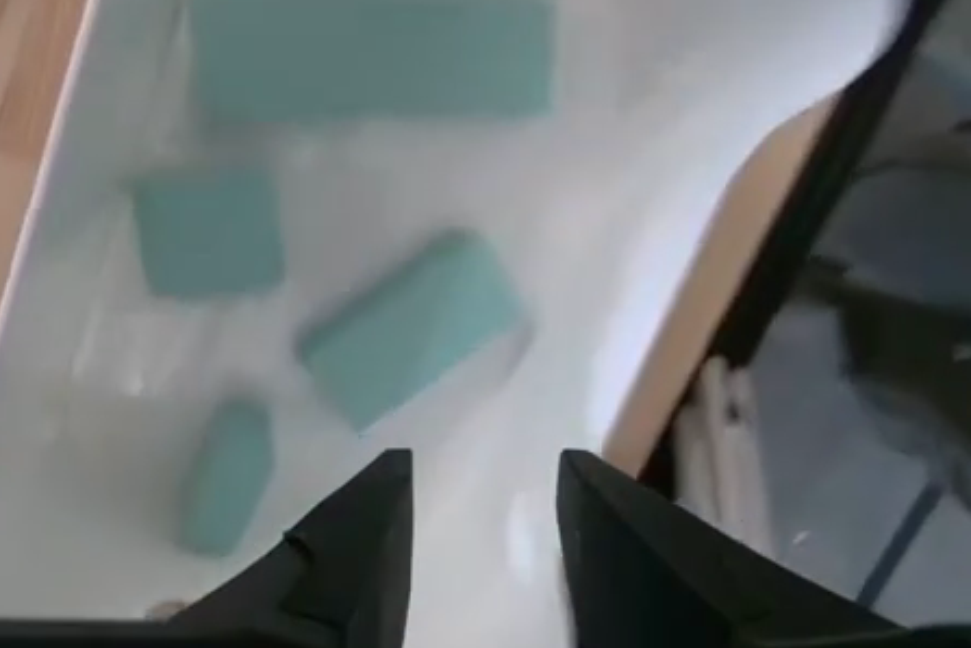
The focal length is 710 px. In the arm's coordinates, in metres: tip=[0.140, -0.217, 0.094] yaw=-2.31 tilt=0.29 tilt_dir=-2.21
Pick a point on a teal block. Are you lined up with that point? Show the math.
Teal block: at (320, 53)
Spot straight below the gripper: (361, 316)
Offset right in the picture ≈ -0.009 m
Offset up in the picture ≈ 0.072 m
Picture right, in the arm's axes = (cos(yaw), sin(yaw)) = (cos(-2.31), sin(-2.31)) = (-0.674, -0.739)
Picture up, in the arm's axes = (-sin(yaw), cos(yaw)) = (0.739, -0.674)
Move = offset right × picture right + offset up × picture up = -0.009 × (-0.674, -0.739) + 0.072 × (0.739, -0.674) = (0.059, -0.042) m
Target = tip + move = (0.140, -0.217) + (0.059, -0.042) = (0.199, -0.259) m
Distance to move = √(0.059² + (-0.042)²) = 0.072 m
Lined up (within 0.02 m)? 0.072 ≥ 0.02, so no
